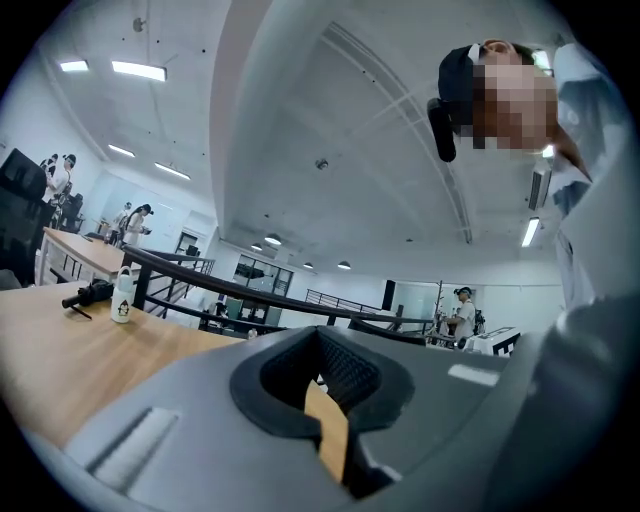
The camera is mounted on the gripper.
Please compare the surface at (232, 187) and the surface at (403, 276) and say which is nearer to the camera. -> The surface at (232, 187).
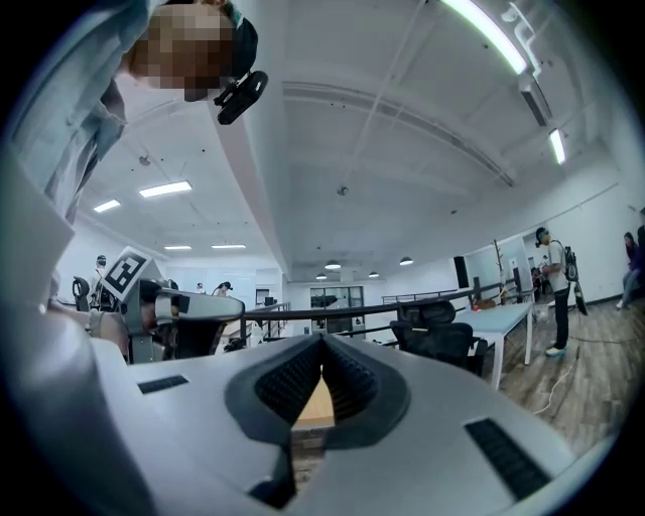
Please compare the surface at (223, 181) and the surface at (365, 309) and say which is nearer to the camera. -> The surface at (365, 309).
